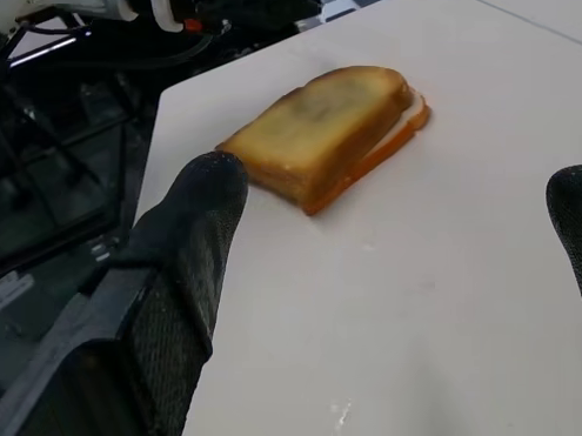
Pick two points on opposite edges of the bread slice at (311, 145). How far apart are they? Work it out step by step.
True size ≈ 14.1 cm
Edge pixels: (261, 185), (400, 75)
Size in the image = √((400 − 261)² + (185 − 75)²) = 177 px
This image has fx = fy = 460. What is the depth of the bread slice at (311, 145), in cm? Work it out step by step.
Depth = focal length × true size ÷ size in the image = 460 × 14.1 ÷ 177 = 36.6 cm
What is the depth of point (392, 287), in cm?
23.8
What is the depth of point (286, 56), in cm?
56.1
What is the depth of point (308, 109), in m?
0.384
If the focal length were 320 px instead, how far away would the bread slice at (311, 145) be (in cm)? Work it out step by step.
Depth = focal length × true size ÷ size in the image = 320 × 14.1 ÷ 177 = 25.5 cm
